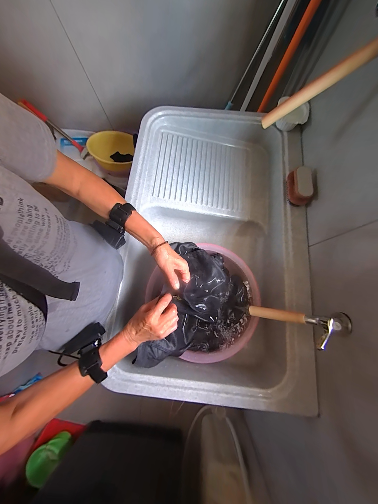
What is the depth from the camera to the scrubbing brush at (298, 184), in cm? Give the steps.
Edge pixels: (300, 166), (300, 206)
True span across the view ≈ 11.5 cm
Span in the image = 206 − 166 = 40 px
Focal length ≈ 170 px
Depth = focal length × true span / span in the image = 170 × 11.5 / 40 = 48.9 cm
